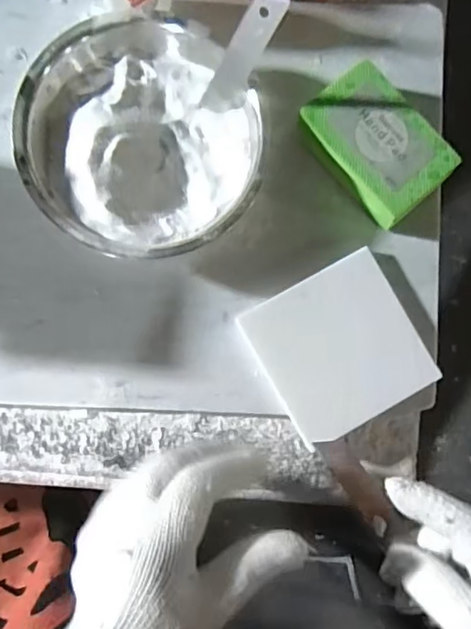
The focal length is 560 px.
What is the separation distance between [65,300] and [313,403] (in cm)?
17.8

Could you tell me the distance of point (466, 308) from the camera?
1.214m

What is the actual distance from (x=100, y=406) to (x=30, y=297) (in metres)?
0.086

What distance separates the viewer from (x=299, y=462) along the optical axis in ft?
1.216

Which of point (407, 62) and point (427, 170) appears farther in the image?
point (407, 62)

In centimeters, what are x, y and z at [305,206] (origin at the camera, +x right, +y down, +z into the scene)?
(4.8, -7.2, 38.7)

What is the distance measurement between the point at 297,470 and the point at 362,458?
0.047m

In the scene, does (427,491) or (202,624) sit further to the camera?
(427,491)

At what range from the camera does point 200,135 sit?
37.9 centimetres

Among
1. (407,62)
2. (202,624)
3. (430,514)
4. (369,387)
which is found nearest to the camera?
(202,624)

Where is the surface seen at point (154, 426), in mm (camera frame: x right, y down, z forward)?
(-53, 76, 375)

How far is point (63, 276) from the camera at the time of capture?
38.4 cm

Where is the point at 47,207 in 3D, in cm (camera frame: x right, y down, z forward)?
(-11.0, -6.2, 34.7)

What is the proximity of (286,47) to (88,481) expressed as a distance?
0.324m

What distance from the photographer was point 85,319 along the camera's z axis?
0.382 metres

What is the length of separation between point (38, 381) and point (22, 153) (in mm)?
140

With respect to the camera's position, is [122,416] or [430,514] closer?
[430,514]

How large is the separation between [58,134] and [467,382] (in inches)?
41.56

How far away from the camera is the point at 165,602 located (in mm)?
263

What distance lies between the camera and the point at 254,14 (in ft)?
1.041

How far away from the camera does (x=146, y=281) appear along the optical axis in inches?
15.05

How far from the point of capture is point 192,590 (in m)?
0.270

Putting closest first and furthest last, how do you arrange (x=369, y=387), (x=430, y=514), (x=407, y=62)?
(x=430, y=514)
(x=369, y=387)
(x=407, y=62)
